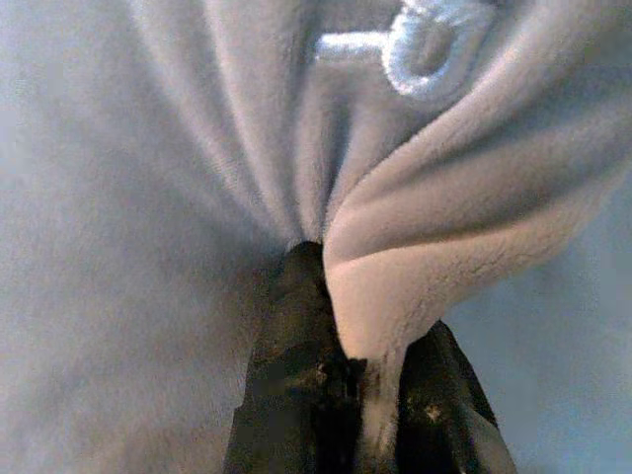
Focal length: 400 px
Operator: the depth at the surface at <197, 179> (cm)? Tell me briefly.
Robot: Maybe 8.2 centimeters.
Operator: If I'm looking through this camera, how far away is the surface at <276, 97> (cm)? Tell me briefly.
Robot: 6.8 centimeters, roughly.
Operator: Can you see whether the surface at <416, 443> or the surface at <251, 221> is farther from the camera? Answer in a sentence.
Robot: The surface at <251, 221> lies farther out.
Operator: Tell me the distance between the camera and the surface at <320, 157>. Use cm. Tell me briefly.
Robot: About 7.2 centimeters from the camera.
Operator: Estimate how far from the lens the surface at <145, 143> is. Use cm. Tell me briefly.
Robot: About 7.8 centimeters.
